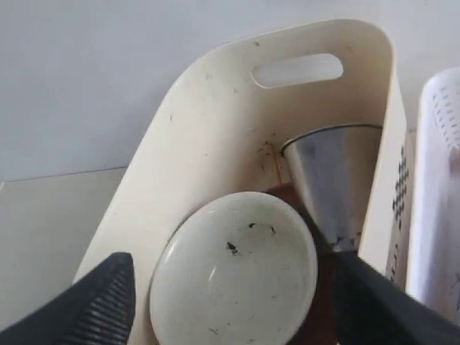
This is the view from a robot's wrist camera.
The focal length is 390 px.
Query: Quick check: if the gripper pushes 20 cm straight ahead, do the fingertips go beyond the brown plate located at [301, 344]? (Y/N)
Result: Y
Query: To be placed on the steel cup, does the white speckled bowl located at [234, 282] have to go down or up in the frame?
Result: up
Query: If the brown plate located at [301, 344] were slid to the steel cup, which way would it move in the image, down or up?
Result: up
Query: To come in line with the gripper, should the brown plate located at [301, 344] be moved right or left in this photo?
Result: left
Query: To reach the white speckled bowl located at [234, 282], which way would the steel cup need to slide across the image, right or left?
Result: left
